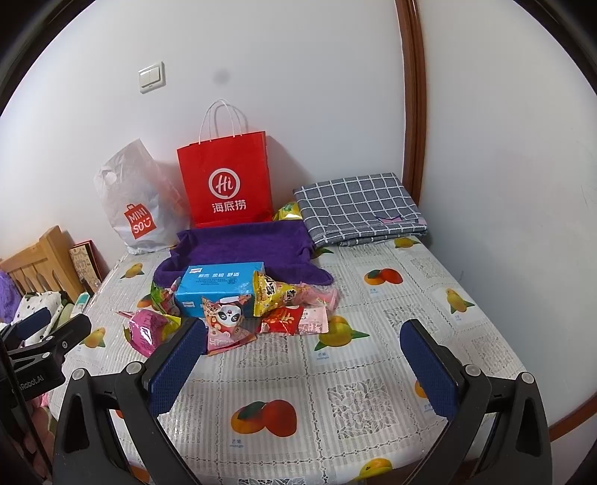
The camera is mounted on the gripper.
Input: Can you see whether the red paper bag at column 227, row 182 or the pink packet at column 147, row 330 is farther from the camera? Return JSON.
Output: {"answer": "red paper bag"}
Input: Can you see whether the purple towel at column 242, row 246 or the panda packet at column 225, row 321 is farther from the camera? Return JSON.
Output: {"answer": "purple towel"}
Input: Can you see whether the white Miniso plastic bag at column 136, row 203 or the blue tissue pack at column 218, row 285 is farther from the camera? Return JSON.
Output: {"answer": "white Miniso plastic bag"}
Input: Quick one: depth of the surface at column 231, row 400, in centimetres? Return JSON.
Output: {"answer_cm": 25.0}
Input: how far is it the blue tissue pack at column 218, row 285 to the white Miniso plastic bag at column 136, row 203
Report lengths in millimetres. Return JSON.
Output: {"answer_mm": 377}
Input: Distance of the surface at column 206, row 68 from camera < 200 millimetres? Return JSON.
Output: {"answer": false}
